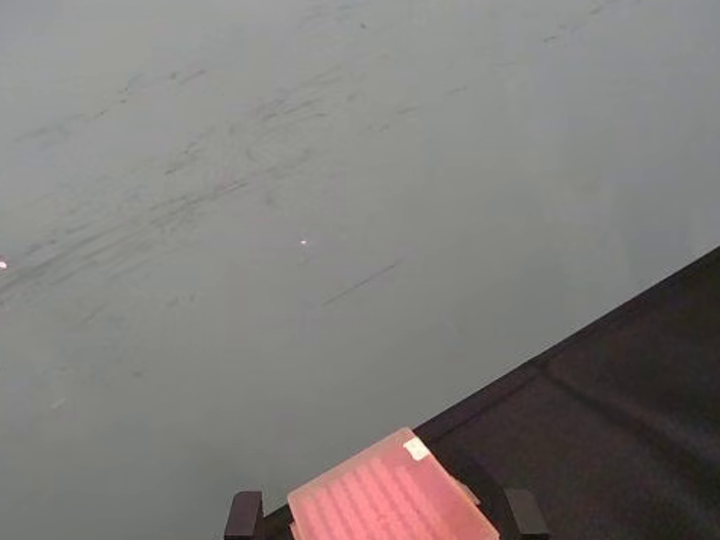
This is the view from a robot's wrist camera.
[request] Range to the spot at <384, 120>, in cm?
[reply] 74.9 centimeters
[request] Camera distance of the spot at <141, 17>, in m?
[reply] 0.639 meters
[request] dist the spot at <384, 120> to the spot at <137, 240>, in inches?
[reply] 13.0 inches
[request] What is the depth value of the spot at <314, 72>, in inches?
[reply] 27.9 inches
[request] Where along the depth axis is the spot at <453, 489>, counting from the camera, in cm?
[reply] 27.0 centimeters
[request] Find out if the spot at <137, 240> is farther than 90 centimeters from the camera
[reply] No
